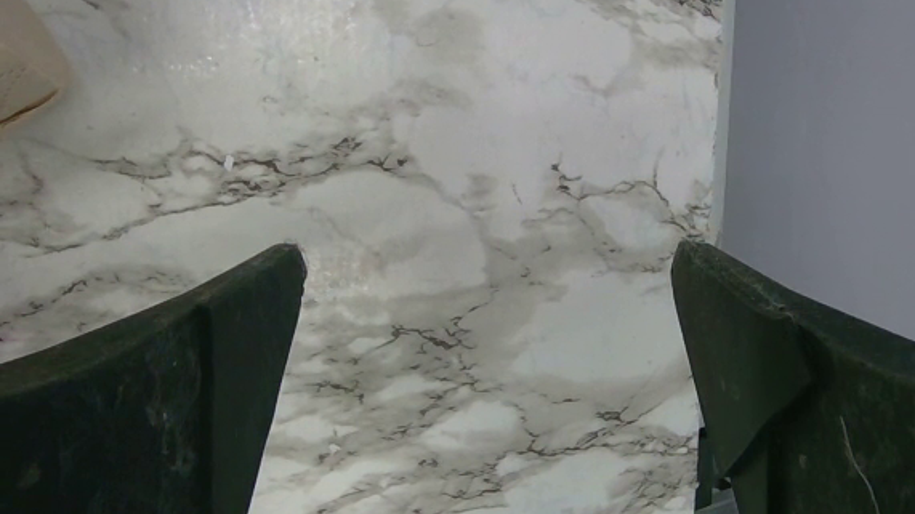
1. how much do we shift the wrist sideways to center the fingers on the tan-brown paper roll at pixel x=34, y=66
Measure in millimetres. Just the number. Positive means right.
-102
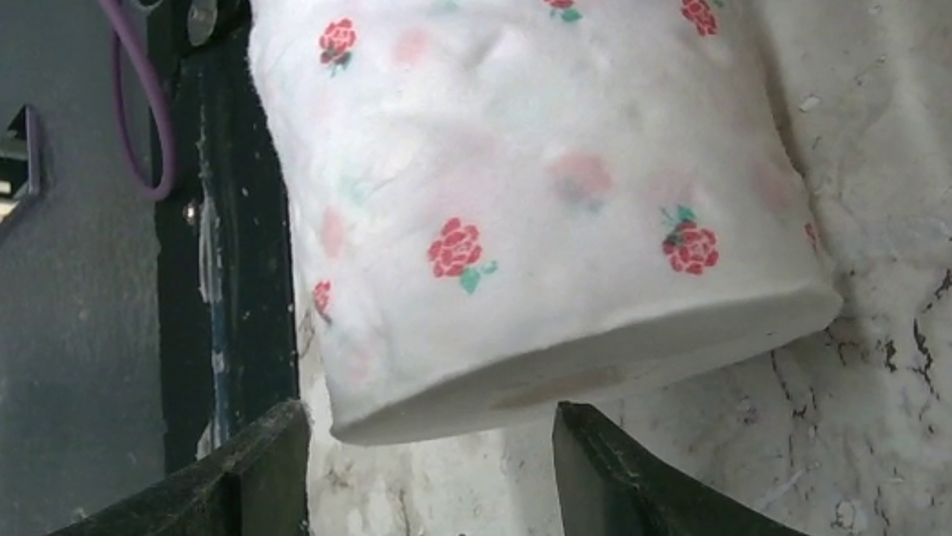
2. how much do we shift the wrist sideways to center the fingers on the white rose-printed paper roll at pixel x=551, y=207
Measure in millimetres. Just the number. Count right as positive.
21
